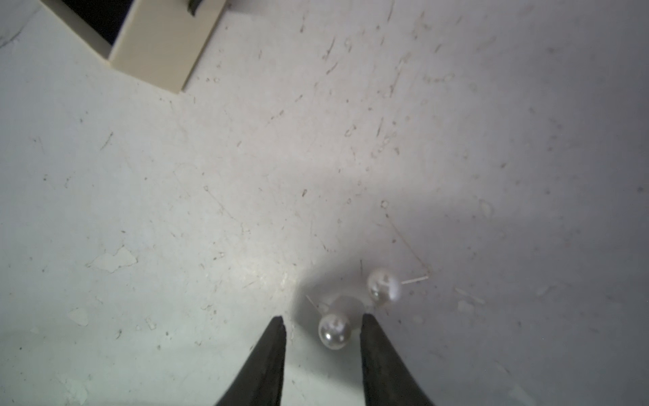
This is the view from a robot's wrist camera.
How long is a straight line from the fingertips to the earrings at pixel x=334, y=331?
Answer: Roughly 7 millimetres
